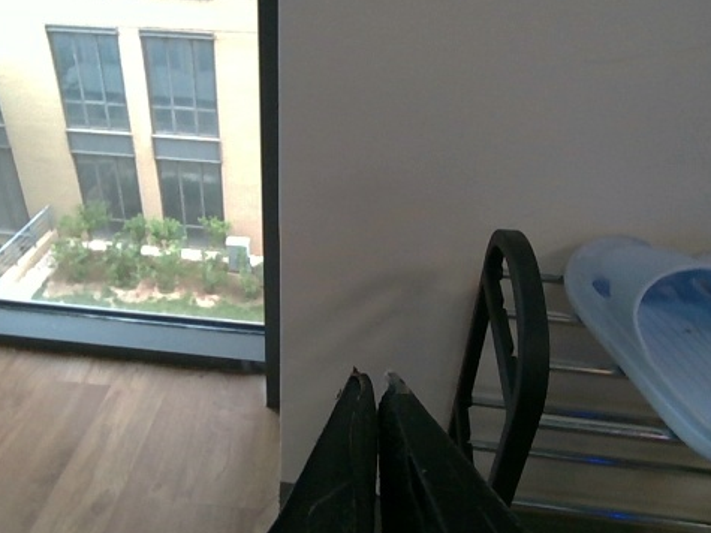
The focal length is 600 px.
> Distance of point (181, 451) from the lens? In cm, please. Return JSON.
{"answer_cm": 93.9}
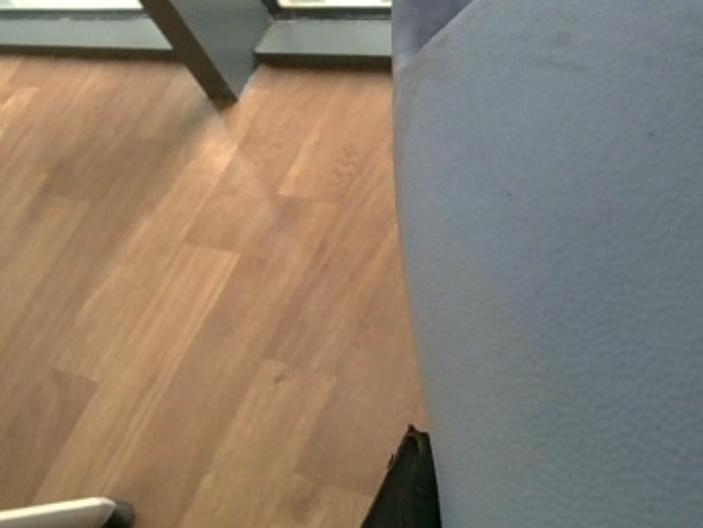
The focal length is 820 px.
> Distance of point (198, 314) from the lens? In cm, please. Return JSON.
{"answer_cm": 101.2}
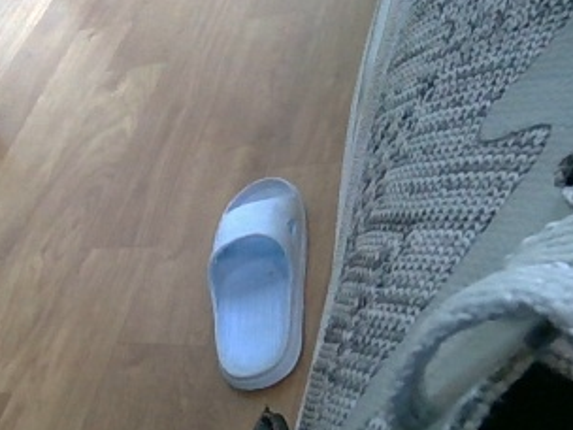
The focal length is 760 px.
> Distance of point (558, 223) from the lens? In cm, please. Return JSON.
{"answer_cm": 6.8}
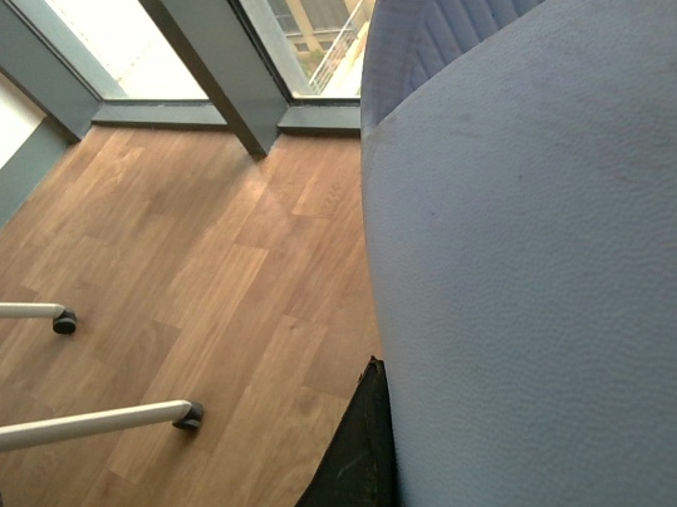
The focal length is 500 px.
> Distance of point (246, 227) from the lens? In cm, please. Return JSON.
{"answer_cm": 109.8}
